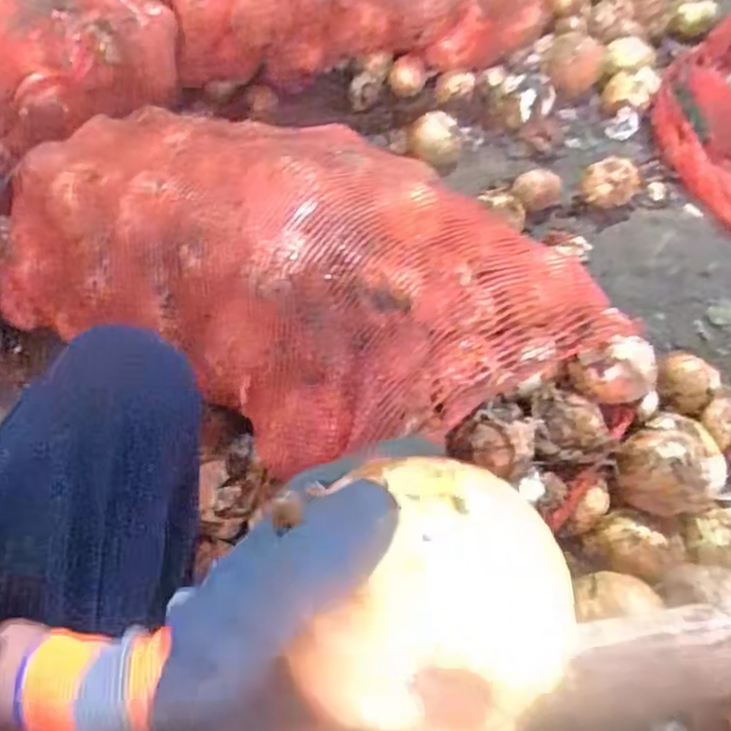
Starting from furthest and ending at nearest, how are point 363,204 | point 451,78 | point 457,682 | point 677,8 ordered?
point 677,8 → point 451,78 → point 363,204 → point 457,682

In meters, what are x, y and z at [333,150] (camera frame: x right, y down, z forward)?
(-0.043, -0.230, 0.776)

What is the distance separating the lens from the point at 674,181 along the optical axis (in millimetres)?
1269

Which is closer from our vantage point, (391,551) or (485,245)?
(391,551)

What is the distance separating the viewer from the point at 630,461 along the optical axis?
2.547ft

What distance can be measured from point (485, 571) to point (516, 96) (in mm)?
1187

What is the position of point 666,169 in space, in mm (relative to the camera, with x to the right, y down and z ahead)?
(475, -316, 1280)

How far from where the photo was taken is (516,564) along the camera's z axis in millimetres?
235

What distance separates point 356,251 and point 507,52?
87.4 cm

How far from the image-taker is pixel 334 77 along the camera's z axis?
1.326 metres

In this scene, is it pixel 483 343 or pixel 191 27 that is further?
pixel 191 27

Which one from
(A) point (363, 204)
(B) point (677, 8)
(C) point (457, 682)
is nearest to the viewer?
(C) point (457, 682)

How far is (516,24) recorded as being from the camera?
1.336 meters

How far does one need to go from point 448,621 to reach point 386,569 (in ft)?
0.081

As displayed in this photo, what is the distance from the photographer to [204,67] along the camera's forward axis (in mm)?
1213

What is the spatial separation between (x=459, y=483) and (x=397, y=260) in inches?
17.60

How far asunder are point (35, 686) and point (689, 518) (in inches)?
27.88

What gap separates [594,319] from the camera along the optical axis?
2.652 ft

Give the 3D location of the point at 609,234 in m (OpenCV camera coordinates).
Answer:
(0.359, -0.196, 1.177)

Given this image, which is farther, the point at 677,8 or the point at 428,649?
the point at 677,8

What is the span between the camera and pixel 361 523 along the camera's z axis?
0.232 meters

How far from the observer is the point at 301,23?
1.160m

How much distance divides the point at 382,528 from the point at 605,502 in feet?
2.003
